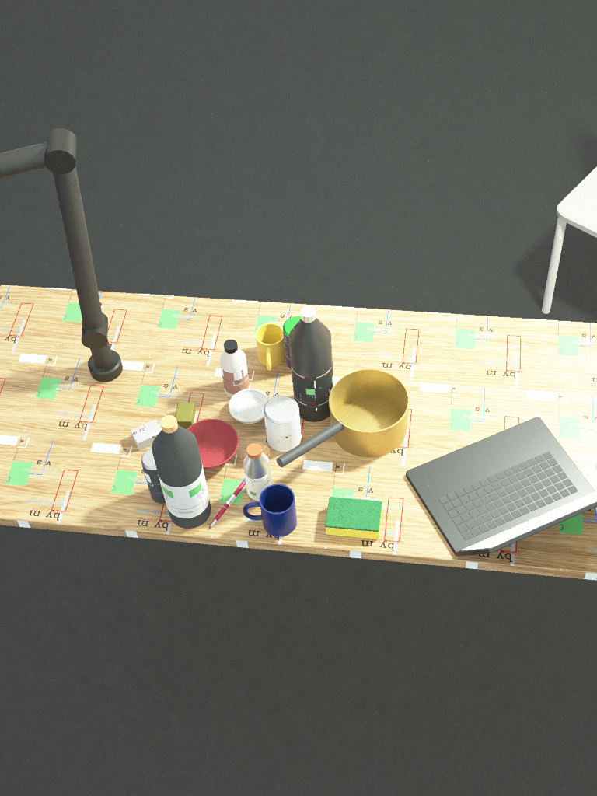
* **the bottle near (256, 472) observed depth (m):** 2.24
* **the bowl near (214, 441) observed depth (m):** 2.43
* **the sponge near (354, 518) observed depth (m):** 2.26
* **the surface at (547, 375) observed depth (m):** 2.50
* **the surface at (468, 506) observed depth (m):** 2.29
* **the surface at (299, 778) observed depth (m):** 2.87
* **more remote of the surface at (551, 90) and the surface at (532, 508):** surface at (551, 90)
